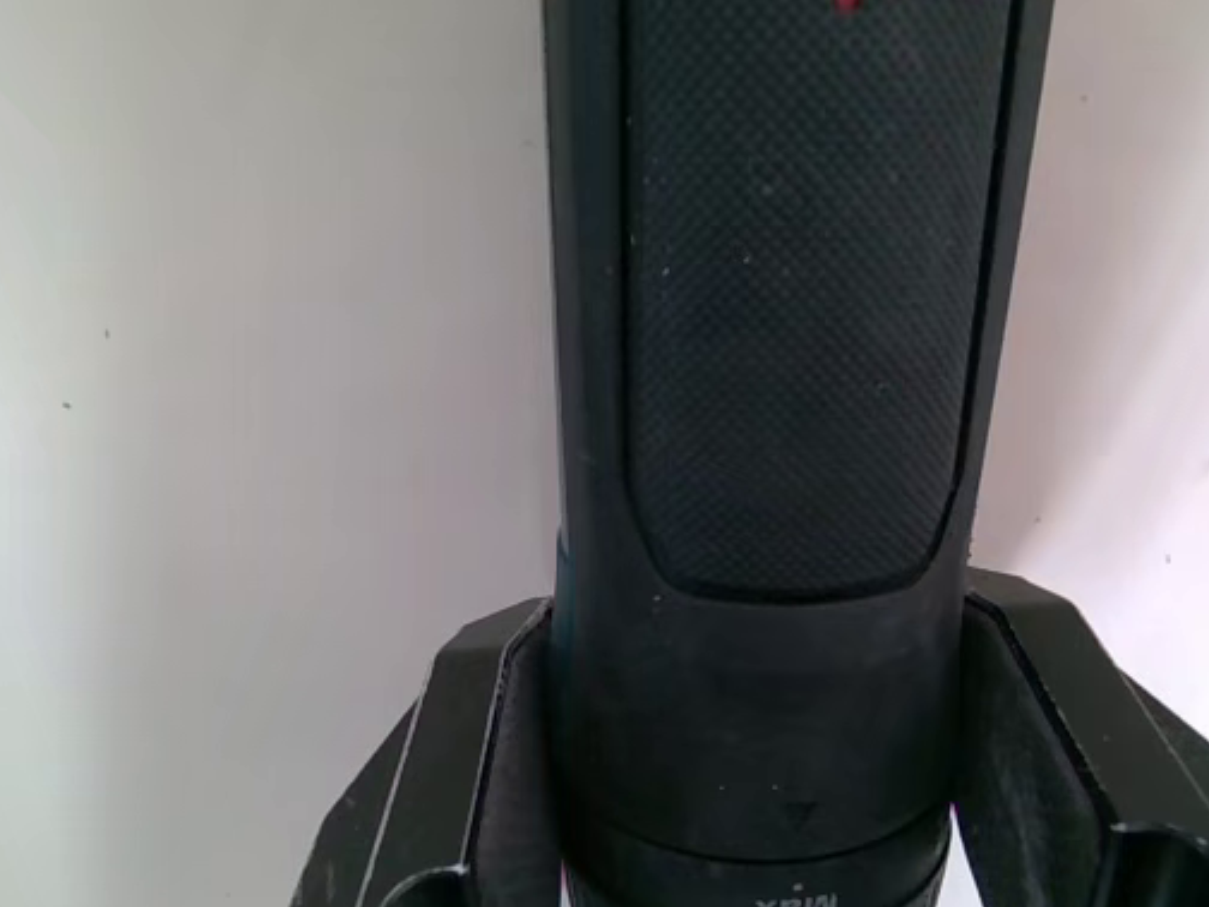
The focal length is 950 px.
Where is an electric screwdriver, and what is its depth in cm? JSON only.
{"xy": [785, 185], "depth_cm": 5.9}
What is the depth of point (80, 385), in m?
0.097
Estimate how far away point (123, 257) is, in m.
0.090
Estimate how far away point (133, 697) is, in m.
0.113
